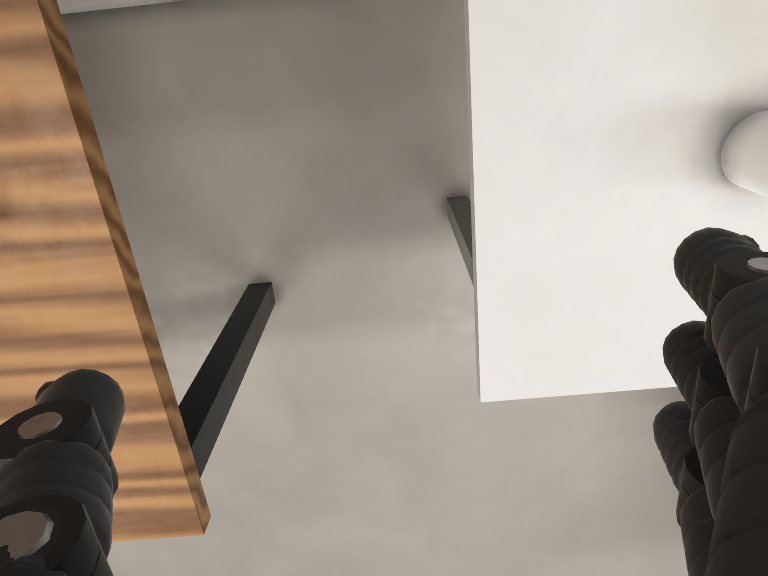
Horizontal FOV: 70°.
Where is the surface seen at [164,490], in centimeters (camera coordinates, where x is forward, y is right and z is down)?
(74.2, -29.9, 27.5)

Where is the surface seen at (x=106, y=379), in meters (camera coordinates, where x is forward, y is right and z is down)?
(0.132, -0.067, 0.022)

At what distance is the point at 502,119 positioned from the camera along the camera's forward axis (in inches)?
22.30

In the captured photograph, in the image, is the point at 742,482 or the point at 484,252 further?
the point at 484,252

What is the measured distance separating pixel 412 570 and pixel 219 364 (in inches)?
47.53

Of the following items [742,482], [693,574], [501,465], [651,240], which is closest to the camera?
[742,482]

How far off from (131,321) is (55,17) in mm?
322

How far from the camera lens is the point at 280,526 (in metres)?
1.768

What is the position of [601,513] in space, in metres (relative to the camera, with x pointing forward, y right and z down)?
(1.745, 0.695, 0.721)

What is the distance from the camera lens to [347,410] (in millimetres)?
1585

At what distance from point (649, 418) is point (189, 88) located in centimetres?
151.7

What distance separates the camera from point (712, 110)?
22.16 inches

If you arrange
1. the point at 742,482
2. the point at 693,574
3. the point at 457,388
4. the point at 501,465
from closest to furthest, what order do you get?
the point at 742,482 < the point at 693,574 < the point at 457,388 < the point at 501,465

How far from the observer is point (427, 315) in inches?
57.54

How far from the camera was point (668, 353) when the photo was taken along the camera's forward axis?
12.7cm

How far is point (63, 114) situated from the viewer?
54.6cm

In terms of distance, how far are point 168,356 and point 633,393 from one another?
4.320ft

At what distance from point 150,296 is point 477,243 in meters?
1.094

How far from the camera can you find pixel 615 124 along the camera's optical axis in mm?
568

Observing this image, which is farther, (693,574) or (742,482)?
(693,574)

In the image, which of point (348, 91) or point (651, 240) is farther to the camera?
point (348, 91)

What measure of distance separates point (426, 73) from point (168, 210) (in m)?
0.701

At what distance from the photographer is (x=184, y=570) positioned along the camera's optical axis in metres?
1.849
